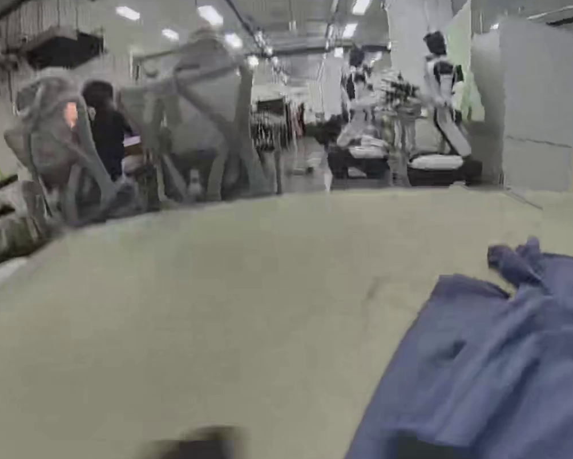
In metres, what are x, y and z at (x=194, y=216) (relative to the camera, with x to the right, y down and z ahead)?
(-0.266, -0.043, 0.928)

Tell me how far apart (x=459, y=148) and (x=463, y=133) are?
0.527 ft

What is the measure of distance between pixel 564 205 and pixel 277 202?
0.897 meters

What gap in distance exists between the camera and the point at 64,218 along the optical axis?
1.309m

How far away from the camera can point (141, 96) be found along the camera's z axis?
1.007 metres

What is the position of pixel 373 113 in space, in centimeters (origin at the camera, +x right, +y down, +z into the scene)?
(101.7, -143.9, 374.7)

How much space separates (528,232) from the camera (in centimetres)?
58.3

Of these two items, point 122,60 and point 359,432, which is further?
point 122,60

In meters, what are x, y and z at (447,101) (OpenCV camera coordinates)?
(1.380, -1.195, 2.566)

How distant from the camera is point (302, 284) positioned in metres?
0.467

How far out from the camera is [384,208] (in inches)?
31.27

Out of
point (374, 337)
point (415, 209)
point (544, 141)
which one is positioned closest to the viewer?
point (374, 337)

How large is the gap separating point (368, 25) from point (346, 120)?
13.536 feet

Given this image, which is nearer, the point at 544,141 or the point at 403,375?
the point at 403,375

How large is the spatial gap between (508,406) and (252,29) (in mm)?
7892

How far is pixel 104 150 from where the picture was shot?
146.2 centimetres

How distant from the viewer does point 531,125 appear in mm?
2487

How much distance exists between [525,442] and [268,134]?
1464 mm

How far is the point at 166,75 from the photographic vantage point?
948mm

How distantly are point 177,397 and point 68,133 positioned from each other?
1361mm

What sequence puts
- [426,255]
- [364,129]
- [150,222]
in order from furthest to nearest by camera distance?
[364,129] > [150,222] > [426,255]

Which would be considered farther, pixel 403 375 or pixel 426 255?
pixel 426 255

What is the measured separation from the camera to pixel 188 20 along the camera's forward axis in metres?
6.172
